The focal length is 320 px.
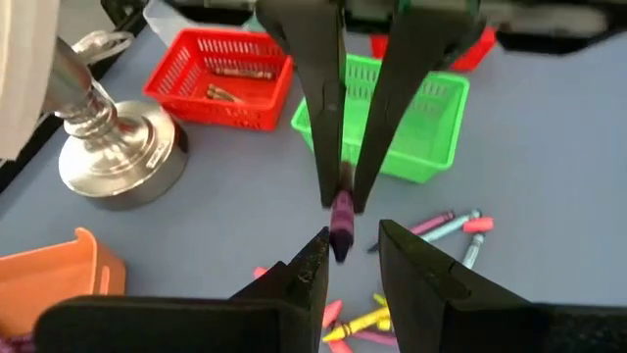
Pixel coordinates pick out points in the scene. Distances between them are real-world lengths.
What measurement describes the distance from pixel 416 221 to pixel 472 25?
9.18 inches

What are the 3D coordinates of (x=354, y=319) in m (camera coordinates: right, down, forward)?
(0.032, 0.119, 0.270)

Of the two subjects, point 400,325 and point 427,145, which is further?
point 427,145

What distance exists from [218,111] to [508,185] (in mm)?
316

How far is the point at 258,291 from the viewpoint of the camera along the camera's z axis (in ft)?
0.197

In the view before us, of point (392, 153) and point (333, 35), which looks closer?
point (333, 35)

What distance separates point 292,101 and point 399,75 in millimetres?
296

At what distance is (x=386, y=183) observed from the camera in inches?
13.06

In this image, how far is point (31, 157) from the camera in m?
0.382

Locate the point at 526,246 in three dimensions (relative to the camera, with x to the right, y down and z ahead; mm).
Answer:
(194, 62, 290)

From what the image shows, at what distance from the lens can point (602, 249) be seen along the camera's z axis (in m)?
0.284

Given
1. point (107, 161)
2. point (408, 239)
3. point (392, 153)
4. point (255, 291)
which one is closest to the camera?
point (255, 291)

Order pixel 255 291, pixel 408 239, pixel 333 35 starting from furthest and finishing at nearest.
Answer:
1. pixel 333 35
2. pixel 408 239
3. pixel 255 291

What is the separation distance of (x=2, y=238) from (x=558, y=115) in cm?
62.2

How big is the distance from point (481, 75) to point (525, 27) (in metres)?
0.311

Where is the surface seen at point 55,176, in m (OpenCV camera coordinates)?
(-0.304, -0.003, 0.366)

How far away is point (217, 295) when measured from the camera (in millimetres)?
288

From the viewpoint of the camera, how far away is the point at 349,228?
0.349 feet

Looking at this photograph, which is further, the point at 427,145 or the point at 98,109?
the point at 427,145

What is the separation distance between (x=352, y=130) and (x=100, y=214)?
0.951ft

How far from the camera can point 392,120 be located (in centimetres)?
11.8

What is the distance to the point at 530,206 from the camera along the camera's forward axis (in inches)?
12.15

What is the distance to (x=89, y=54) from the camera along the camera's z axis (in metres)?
0.413
